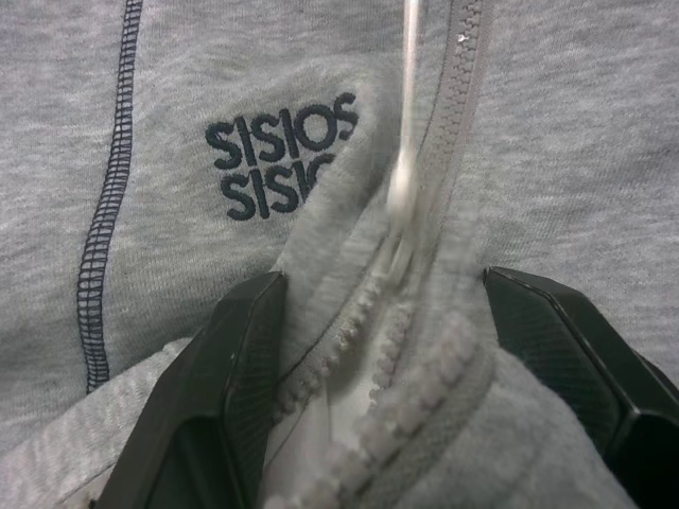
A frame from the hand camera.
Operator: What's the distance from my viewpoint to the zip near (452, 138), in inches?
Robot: 4.0
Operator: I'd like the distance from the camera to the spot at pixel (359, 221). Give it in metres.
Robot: 0.099
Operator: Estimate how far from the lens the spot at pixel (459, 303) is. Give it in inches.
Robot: 3.8
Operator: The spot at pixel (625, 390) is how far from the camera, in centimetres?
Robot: 6.0
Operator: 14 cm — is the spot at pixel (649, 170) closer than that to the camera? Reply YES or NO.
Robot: YES
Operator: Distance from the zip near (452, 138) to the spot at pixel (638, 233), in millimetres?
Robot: 49
